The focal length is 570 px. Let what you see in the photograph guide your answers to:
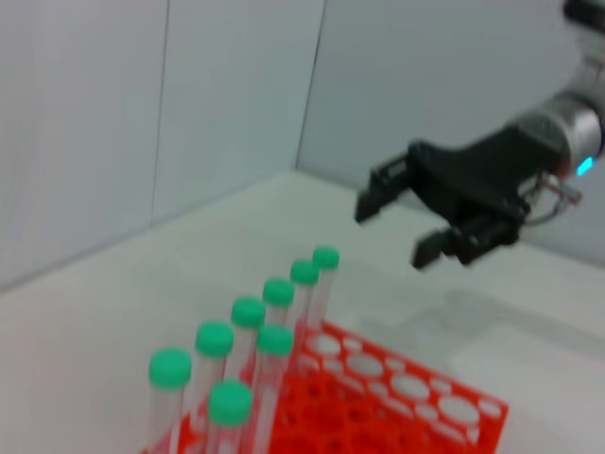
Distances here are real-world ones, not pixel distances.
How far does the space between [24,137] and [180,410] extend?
307 millimetres

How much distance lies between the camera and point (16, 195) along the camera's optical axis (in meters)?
0.51

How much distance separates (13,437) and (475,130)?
746 mm

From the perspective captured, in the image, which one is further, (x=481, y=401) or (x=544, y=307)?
(x=544, y=307)

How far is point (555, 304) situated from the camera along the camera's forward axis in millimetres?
721

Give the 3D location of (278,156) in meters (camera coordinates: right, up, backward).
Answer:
(-0.030, 0.123, -0.962)

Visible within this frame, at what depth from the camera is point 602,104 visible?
47.0 cm

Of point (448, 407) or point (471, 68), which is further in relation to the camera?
point (471, 68)

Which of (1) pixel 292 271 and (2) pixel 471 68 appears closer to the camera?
(1) pixel 292 271

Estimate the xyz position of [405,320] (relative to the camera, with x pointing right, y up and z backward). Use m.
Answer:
(0.116, -0.097, -0.616)

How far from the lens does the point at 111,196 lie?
619mm

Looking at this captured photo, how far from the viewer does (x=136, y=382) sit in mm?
450

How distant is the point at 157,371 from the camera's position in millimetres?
286

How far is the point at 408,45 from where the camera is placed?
89.8 centimetres

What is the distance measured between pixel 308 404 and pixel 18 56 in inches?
13.79

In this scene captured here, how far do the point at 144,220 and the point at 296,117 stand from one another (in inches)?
15.24

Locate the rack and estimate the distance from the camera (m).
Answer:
[416,408], 0.423 m

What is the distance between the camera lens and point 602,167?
0.84 meters
